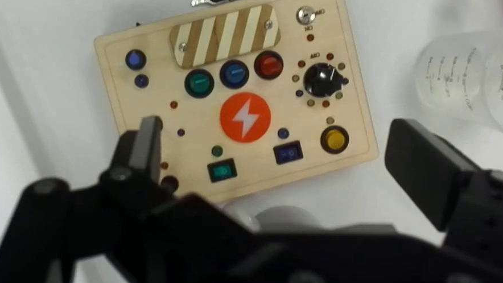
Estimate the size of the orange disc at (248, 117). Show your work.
True size ~ 3.8 cm
Edges: (219, 117), (270, 117)
Apparent size = 270 - 219 = 51 px
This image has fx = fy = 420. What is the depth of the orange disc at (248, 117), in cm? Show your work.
Distance from the camera = focal length * true size / apparent size = 420 * 3.8 / 51 = 31.3 cm
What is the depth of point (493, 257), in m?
0.08
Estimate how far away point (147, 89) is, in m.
0.31
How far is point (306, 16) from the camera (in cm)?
31.1
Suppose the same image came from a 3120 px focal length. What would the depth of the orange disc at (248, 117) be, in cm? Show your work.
Distance from the camera = focal length * true size / apparent size = 3120 * 3.8 / 51 = 232.5 cm
